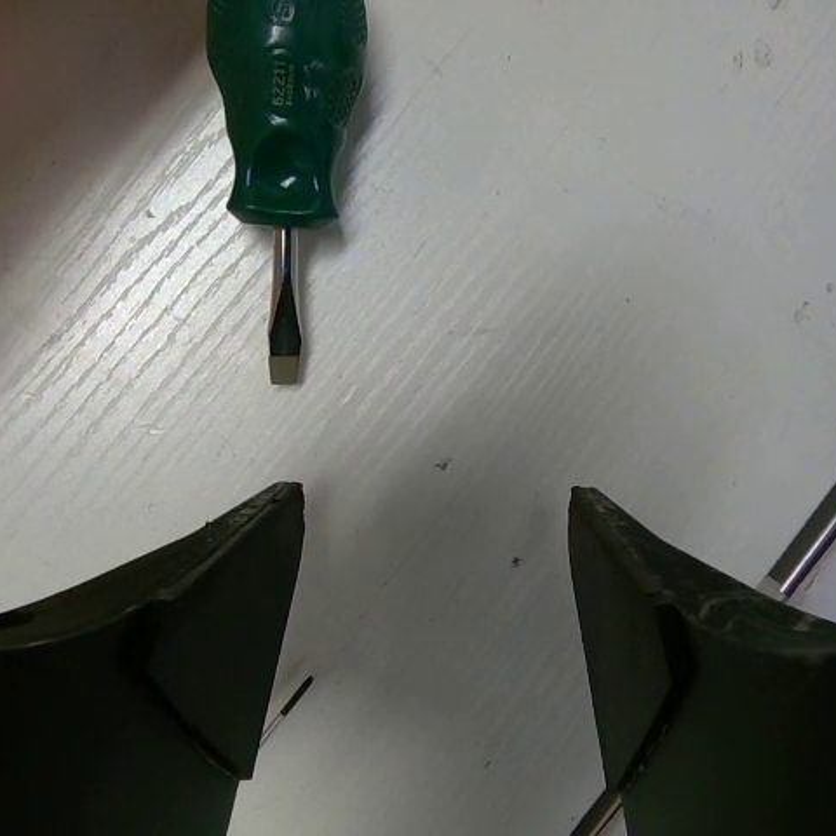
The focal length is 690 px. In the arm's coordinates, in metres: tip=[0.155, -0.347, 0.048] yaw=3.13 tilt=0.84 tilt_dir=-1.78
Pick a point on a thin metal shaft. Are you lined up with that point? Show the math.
Thin metal shaft: at (286, 340)
Spot straight below the gripper: (411, 480)
Gap right in the picture ≈ -0.031 m
Gap up in the picture ≈ 0.037 m
Picture right, in the arm's axes = (cos(yaw), sin(yaw)) = (cos(3.13), sin(3.13)) = (-1.000, 0.012)
Picture up, in the arm's axes = (-sin(yaw), cos(yaw)) = (-0.012, -1.000)
Move = gap right × picture right + gap up × picture up = -0.031 × (-1.000, 0.012) + 0.037 × (-0.012, -1.000) = (0.031, -0.037) m
Goal = tip + move = (0.155, -0.347) + (0.031, -0.037) = (0.186, -0.384) m
Length of the move = √(0.031² + (-0.037)²) = 0.048 m
Lined up (within 0.02 m)? 0.048 ≥ 0.02, so no
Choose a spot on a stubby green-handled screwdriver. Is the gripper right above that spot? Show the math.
Stubby green-handled screwdriver: at (286, 60)
Spot straight below the gripper: (411, 480)
Gap right in the picture ≈ -0.030 m
Gap up in the picture ≈ 0.092 m
Picture right, in the arm's axes = (cos(yaw), sin(yaw)) = (cos(3.13), sin(3.13)) = (-1.000, 0.012)
Picture up, in the arm's axes = (-sin(yaw), cos(yaw)) = (-0.012, -1.000)
Move = gap right × picture right + gap up × picture up = -0.030 × (-1.000, 0.012) + 0.092 × (-0.012, -1.000) = (0.029, -0.092) m
Goal = tip + move = (0.155, -0.347) + (0.029, -0.092) = (0.184, -0.439) m
Length of the move = √(0.029² + (-0.092)²) = 0.096 m
Lined up (within 0.02 m)? 0.096 ≥ 0.02, so no
